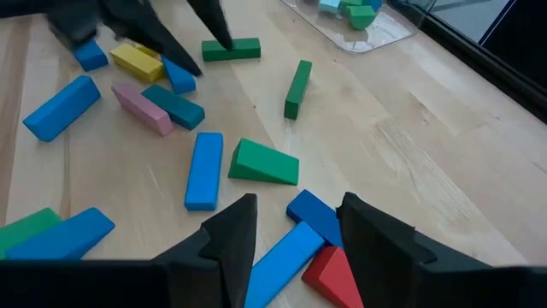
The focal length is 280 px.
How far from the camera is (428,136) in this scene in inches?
11.67

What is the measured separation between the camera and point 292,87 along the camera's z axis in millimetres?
298

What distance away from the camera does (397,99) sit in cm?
33.0

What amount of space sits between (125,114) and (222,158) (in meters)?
0.124

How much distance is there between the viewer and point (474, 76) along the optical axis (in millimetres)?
363

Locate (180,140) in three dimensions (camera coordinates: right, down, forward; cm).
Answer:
(-9.4, -1.5, 28.0)

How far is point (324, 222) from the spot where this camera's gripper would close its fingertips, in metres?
0.119

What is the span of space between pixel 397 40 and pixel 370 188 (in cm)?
26.5

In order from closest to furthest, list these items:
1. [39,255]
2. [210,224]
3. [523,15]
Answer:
[210,224] < [39,255] < [523,15]

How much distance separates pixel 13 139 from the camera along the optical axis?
27.3cm

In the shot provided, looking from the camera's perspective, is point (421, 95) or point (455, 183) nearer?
point (455, 183)

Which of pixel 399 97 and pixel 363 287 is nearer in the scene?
pixel 363 287

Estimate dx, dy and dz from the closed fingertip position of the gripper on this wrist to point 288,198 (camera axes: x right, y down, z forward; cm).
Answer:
(0.2, 1.9, 13.8)

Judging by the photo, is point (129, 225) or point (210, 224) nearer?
point (210, 224)

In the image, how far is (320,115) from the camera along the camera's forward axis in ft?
1.014

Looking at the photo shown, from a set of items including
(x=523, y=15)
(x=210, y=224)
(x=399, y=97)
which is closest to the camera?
(x=210, y=224)

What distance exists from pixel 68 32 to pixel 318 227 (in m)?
0.226

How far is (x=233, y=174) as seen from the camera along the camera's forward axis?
0.824 ft

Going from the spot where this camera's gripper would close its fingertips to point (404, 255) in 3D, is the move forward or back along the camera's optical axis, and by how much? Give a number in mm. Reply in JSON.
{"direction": "back", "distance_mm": 47}

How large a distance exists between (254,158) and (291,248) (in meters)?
0.084

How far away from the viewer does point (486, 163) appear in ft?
0.911

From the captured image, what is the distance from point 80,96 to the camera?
0.942ft

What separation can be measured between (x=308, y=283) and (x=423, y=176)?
0.154m

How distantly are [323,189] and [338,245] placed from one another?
0.058 meters

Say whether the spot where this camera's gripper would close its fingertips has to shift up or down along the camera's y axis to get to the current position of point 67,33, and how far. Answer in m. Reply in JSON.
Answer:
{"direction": "up", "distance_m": 0.101}

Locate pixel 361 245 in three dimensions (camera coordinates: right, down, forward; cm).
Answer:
(2.7, 2.7, 8.5)

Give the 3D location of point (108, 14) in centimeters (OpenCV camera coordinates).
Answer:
(-12.4, -10.6, 20.5)
